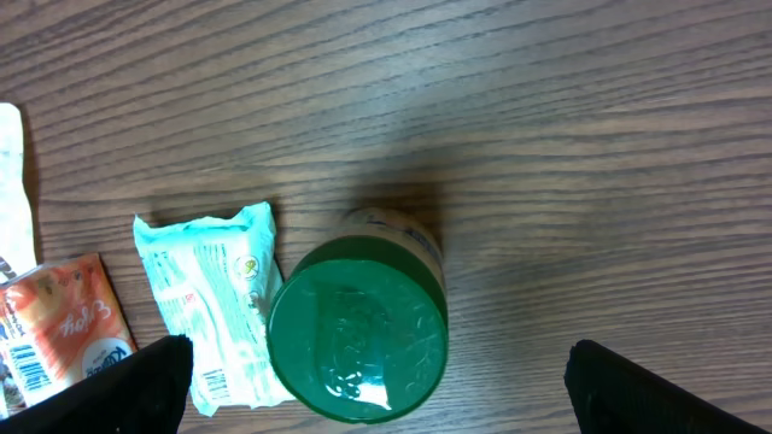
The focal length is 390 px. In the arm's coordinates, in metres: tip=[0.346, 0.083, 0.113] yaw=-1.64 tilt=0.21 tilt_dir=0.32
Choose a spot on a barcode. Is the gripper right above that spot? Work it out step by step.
Barcode: at (28, 365)
Where the gripper would land: (391, 297)
Offset right in the picture ≈ -0.183 m
Offset up in the picture ≈ -0.064 m
Picture right, in the arm's axes = (cos(yaw), sin(yaw)) = (cos(-1.64), sin(-1.64)) = (-0.069, -0.998)
Picture up, in the arm's axes = (-sin(yaw), cos(yaw)) = (0.998, -0.069)
Move = offset right × picture right + offset up × picture up = -0.183 × (-0.069, -0.998) + (-0.064) × (0.998, -0.069) = (-0.051, 0.187) m
New position = tip + move = (0.346, 0.083) + (-0.051, 0.187) = (0.295, 0.270) m
Length of the move = √((-0.051)² + 0.187²) = 0.194 m
Lined up (within 0.02 m)? 0.194 ≥ 0.02, so no
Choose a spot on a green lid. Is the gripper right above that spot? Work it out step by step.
Green lid: at (357, 329)
Where the gripper would land: (391, 297)
Offset right in the picture ≈ -0.011 m
Offset up in the picture ≈ -0.012 m
Picture right, in the arm's axes = (cos(yaw), sin(yaw)) = (cos(-1.64), sin(-1.64)) = (-0.069, -0.998)
Picture up, in the arm's axes = (-sin(yaw), cos(yaw)) = (0.998, -0.069)
Move = offset right × picture right + offset up × picture up = -0.011 × (-0.069, -0.998) + (-0.012) × (0.998, -0.069) = (-0.011, 0.012) m
New position = tip + move = (0.346, 0.083) + (-0.011, 0.012) = (0.335, 0.095) m
Length of the move = √((-0.011)² + 0.012²) = 0.016 m
Lined up (within 0.02 m)? 0.016 < 0.02, so yes
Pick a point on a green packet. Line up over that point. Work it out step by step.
Green packet: at (208, 254)
Where the gripper would land: (391, 297)
Offset right in the picture ≈ -0.097 m
Offset up in the picture ≈ -0.010 m (measured parallel to the ground, though from here the point appears above the landing spot)
Picture right, in the arm's axes = (cos(yaw), sin(yaw)) = (cos(-1.64), sin(-1.64)) = (-0.069, -0.998)
Picture up, in the arm's axes = (-sin(yaw), cos(yaw)) = (0.998, -0.069)
Move = offset right × picture right + offset up × picture up = -0.097 × (-0.069, -0.998) + (-0.010) × (0.998, -0.069) = (-0.003, 0.097) m
New position = tip + move = (0.346, 0.083) + (-0.003, 0.097) = (0.343, 0.180) m
Length of the move = √((-0.003)² + 0.097²) = 0.097 m
Lined up before moving (within 0.02 m)? 0.097 ≥ 0.02, so no
